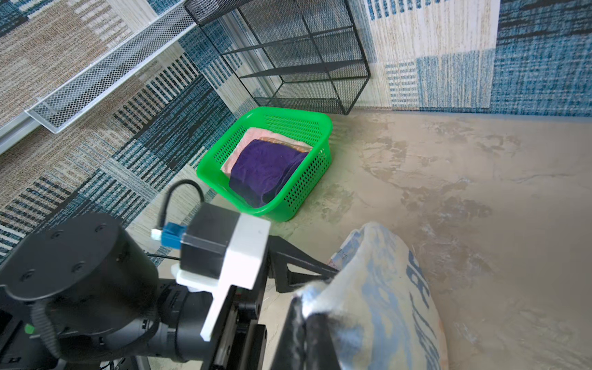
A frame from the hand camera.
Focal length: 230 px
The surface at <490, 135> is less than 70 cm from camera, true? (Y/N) Y.
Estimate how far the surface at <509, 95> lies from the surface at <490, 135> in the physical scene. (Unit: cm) As the crow flies, the surface at <490, 135> to the surface at <509, 95> is 8.3 cm.
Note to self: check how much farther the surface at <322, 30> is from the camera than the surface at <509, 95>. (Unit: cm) Relative to the surface at <509, 95>, the surface at <322, 30> is further back by 13.9 cm.
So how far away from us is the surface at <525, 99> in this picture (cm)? The camera sees the surface at <525, 99> at a depth of 38.9 cm.
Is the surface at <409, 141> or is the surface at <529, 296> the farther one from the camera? Seen from the camera, of the surface at <409, 141> and the surface at <529, 296> the further one is the surface at <409, 141>.
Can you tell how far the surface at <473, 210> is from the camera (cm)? The z-distance from the camera to the surface at <473, 210> is 34.0 cm.
